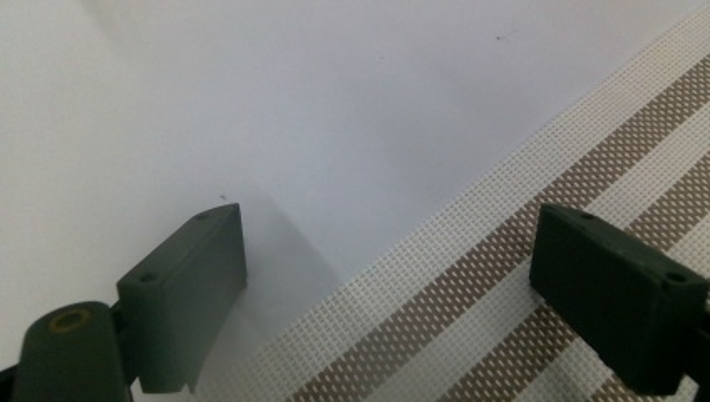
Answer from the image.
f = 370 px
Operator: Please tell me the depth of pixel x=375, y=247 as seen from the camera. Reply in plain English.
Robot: The range from the camera to pixel x=375, y=247 is 0.105 m.
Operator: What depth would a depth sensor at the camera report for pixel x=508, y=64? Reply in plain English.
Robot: Pixel x=508, y=64 sits 0.127 m from the camera.
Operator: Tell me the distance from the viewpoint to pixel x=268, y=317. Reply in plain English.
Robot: Pixel x=268, y=317 has a depth from the camera of 0.098 m.
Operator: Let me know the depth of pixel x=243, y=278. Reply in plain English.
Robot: Looking through the camera, pixel x=243, y=278 is about 0.101 m away.
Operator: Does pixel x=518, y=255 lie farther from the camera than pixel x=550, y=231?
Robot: Yes
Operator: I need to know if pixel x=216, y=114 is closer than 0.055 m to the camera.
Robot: No
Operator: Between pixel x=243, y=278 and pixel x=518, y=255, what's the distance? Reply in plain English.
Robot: The direct distance between pixel x=243, y=278 and pixel x=518, y=255 works out to 0.078 m.
